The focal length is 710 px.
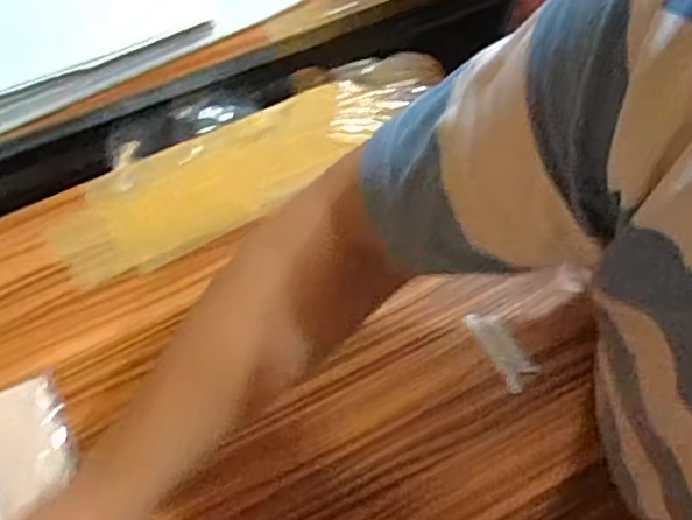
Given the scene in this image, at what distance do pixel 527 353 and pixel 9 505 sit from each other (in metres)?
0.427

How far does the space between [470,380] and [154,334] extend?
0.272m

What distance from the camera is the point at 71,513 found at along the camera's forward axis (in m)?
0.430

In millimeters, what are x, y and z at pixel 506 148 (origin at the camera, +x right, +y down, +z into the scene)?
(68, -47, 298)

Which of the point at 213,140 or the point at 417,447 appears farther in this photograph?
the point at 213,140

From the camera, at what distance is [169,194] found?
64.7cm

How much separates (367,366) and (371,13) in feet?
1.278

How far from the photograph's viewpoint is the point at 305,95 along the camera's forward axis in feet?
2.265

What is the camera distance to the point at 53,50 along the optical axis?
2.497 feet

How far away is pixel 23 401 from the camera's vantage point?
56.8 cm

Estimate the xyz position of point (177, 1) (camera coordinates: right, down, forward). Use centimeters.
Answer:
(-18.2, -28.0, 76.4)

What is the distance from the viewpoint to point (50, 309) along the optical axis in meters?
0.611

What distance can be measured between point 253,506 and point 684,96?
0.453 metres

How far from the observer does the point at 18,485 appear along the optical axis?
0.538 metres

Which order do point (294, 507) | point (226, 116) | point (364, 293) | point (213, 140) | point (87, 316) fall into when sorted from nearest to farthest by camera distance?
point (364, 293) → point (294, 507) → point (87, 316) → point (213, 140) → point (226, 116)

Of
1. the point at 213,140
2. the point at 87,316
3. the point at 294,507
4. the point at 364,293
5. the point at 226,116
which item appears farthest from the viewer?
the point at 226,116

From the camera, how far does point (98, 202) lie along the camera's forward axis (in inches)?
25.13

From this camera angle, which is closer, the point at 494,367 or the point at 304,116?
the point at 494,367

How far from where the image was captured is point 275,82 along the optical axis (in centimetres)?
76.7

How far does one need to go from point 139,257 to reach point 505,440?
1.154 feet

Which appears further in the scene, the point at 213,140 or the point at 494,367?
the point at 213,140

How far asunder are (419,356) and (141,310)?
244 millimetres

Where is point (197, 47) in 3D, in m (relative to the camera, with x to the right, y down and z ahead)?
(-0.147, -0.211, 0.699)
